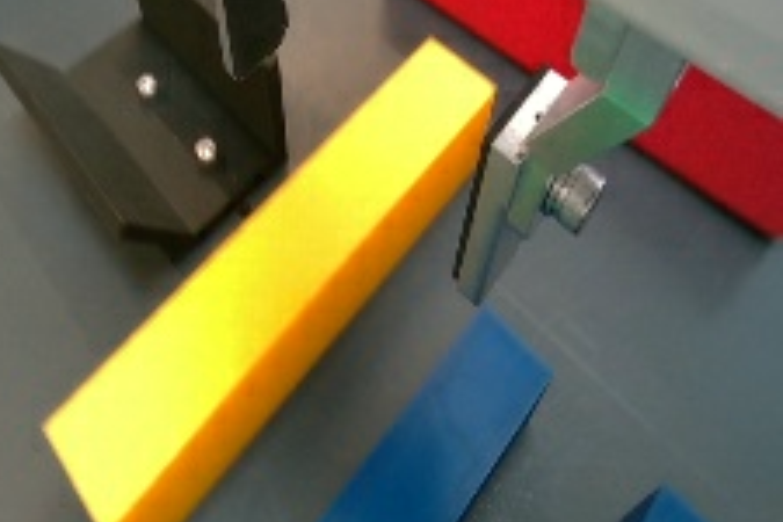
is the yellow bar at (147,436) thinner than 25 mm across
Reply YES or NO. NO
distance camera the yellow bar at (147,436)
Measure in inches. Roughly 6.8 in.
